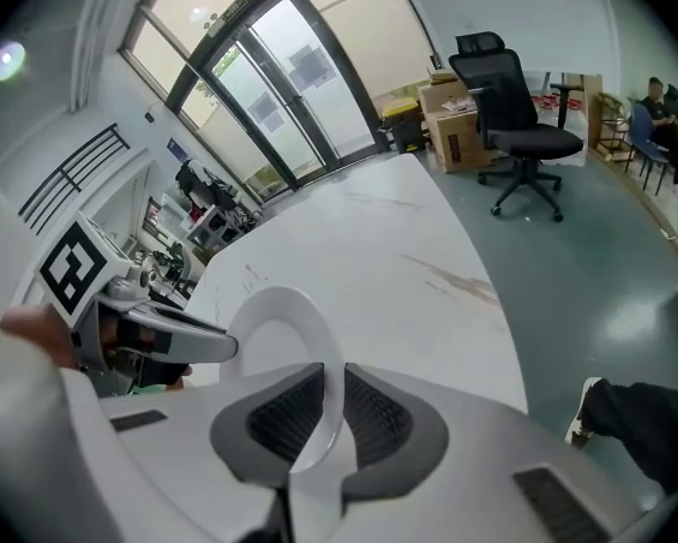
Query: whats closer to the camera pixel 469,131 or pixel 181,360
Result: pixel 181,360
Query: Let me know whether the plate at 283,332 is farther from the camera than 9 cm. Yes or no?
Result: yes
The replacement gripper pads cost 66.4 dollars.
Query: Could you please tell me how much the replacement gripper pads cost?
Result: The replacement gripper pads cost 66.4 dollars.
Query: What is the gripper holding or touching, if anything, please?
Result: A white plate
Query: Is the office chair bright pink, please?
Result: No, it is black.
Query: How far does pixel 391,359 lie from the point of view of this shot?
Result: 13.0 cm
Query: distance between the plate at 283,332 and pixel 469,131?
Result: 179.5 cm
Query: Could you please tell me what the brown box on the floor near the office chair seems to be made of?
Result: Cardboard
